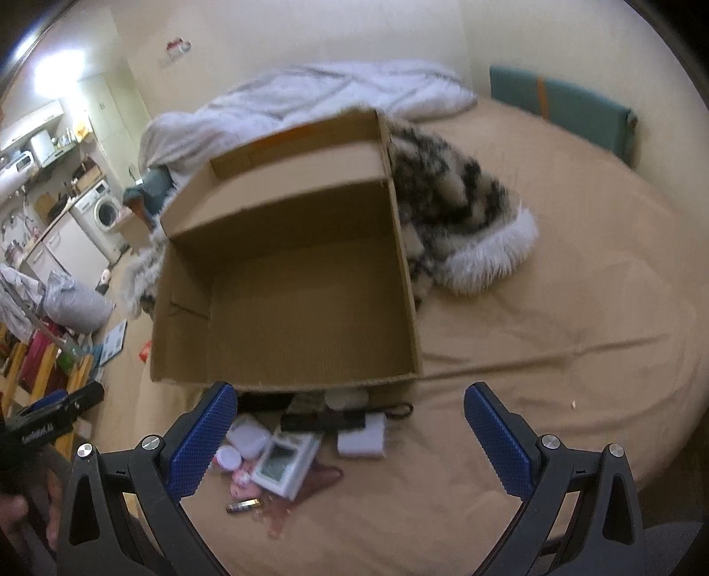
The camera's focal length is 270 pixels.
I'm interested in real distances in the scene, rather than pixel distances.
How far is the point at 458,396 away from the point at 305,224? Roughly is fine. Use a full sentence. A straight line from the point at 458,396 to the point at 305,224 would be 250 mm long.
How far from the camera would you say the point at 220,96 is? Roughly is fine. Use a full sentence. The distance from the camera to the point at 220,96 is 1026 mm.
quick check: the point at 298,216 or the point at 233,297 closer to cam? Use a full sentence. Of the point at 298,216 and the point at 233,297, nearest the camera position is the point at 298,216.
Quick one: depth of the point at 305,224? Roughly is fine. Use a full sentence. The z-distance from the camera to the point at 305,224 is 302 mm.
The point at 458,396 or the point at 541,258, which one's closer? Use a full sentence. Of the two, the point at 541,258 and the point at 458,396, the one nearest the camera is the point at 458,396.
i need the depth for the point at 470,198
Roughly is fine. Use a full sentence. The depth at the point at 470,198 is 321 mm.
